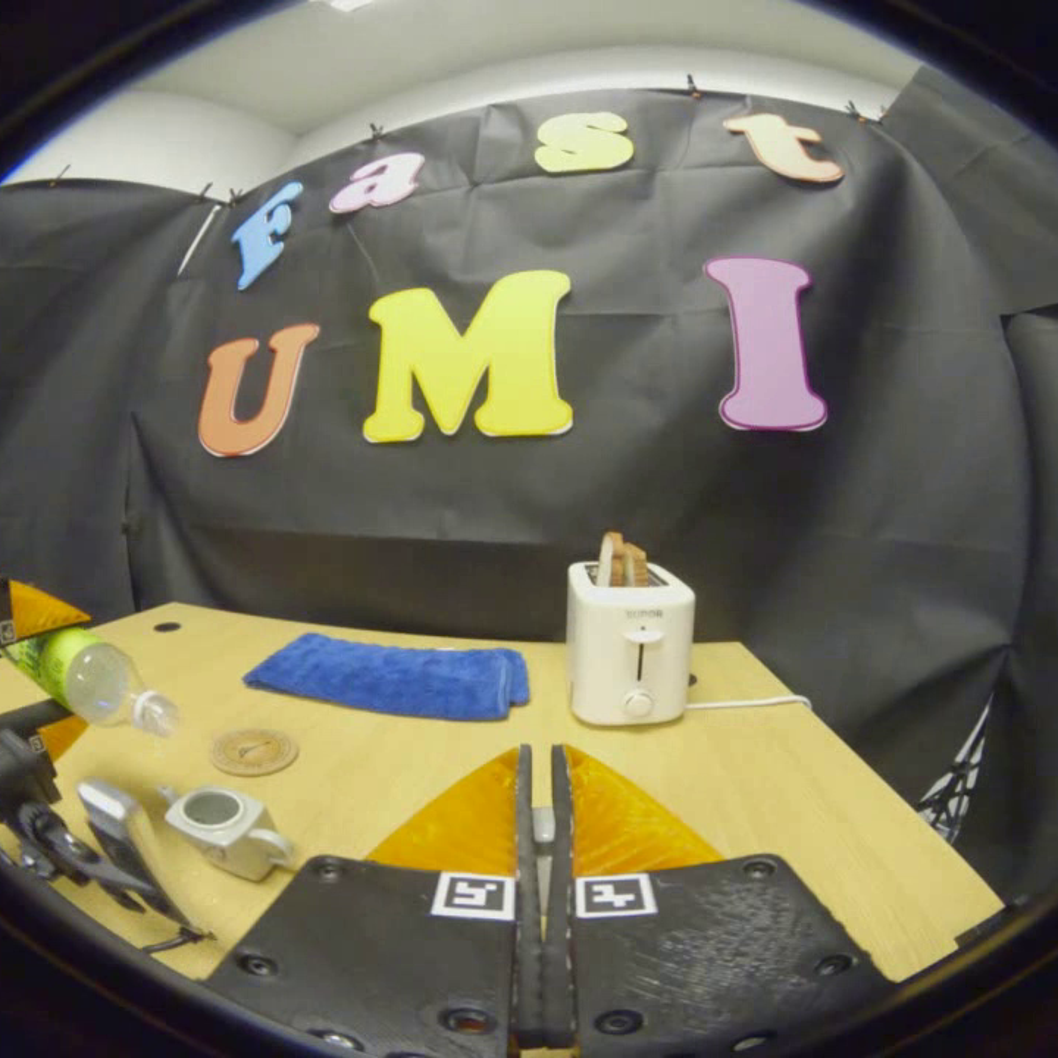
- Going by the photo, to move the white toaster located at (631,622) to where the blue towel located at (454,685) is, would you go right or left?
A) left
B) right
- A
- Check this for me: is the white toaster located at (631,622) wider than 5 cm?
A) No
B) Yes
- B
